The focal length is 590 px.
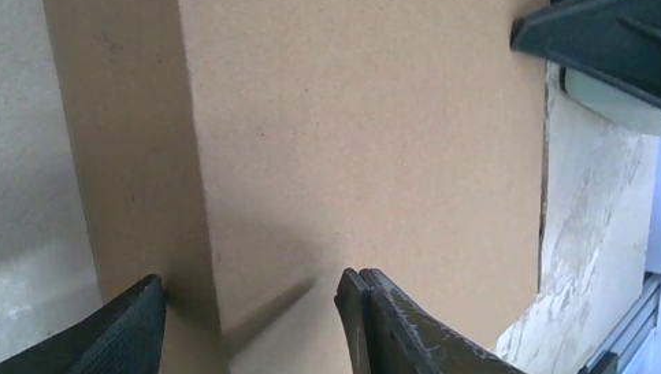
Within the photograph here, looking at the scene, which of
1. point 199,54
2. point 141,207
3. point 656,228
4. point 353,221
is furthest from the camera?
point 656,228

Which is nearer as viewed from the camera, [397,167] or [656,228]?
[397,167]

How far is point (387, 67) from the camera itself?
0.544 feet

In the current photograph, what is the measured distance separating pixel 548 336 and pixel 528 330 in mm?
46

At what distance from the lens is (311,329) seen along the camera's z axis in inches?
6.15

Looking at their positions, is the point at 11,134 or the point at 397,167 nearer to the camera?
the point at 11,134

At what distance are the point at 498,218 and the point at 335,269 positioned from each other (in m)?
0.099

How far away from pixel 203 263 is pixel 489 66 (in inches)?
5.19

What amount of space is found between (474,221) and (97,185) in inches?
5.22

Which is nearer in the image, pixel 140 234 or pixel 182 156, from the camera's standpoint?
pixel 182 156

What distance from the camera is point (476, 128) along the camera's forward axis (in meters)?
0.211

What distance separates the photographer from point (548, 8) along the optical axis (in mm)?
219

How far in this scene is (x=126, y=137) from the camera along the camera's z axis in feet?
0.453

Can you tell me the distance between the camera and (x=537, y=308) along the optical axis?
46.7 cm

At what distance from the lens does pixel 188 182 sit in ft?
0.413

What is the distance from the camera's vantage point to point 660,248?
781mm

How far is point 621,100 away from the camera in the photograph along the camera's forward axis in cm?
42.3

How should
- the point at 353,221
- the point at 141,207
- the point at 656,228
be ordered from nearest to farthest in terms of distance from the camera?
the point at 141,207 < the point at 353,221 < the point at 656,228

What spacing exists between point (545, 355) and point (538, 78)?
0.327 meters

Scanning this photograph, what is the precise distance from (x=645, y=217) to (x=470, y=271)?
56.9 cm

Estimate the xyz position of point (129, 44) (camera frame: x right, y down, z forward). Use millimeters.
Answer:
(-44, -31, 126)

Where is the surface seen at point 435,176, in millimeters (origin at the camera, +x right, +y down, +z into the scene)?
(34, -4, 194)

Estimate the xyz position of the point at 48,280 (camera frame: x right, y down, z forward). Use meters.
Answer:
(-0.079, 0.026, 0.160)
